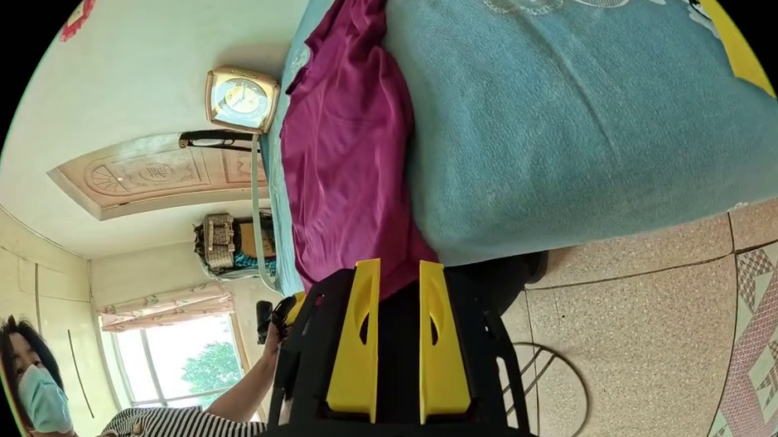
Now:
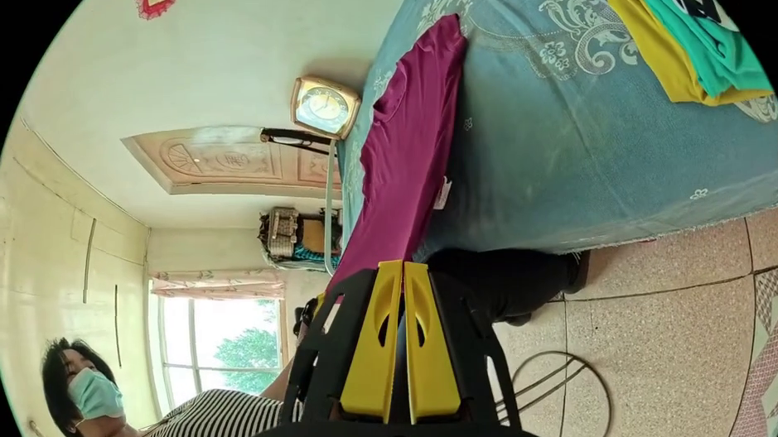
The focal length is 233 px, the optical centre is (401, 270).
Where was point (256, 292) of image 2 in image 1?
[204, 310]
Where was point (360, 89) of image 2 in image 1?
[279, 75]
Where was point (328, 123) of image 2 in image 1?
[247, 117]
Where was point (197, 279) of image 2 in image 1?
[143, 306]
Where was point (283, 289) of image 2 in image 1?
[231, 301]
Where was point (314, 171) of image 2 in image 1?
[242, 171]
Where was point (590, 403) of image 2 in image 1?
[565, 391]
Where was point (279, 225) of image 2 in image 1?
[214, 235]
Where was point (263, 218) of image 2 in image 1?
[197, 229]
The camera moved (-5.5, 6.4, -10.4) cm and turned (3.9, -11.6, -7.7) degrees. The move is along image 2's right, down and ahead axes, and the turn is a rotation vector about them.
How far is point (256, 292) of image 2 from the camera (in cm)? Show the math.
In image 1: (204, 310)
Lens distortion: too large to triangulate
Estimated depth ~ 293.1 cm
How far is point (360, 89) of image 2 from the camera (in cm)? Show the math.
In image 1: (279, 75)
Lens distortion: too large to triangulate
Estimated depth ~ 104.4 cm
